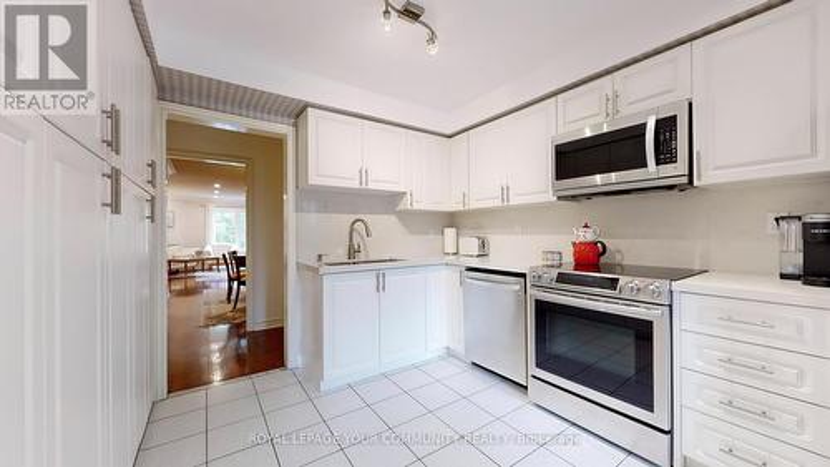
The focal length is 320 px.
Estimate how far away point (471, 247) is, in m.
3.229
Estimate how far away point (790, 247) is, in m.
1.544
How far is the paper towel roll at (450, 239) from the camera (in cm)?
348.4
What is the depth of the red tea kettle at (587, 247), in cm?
223.2
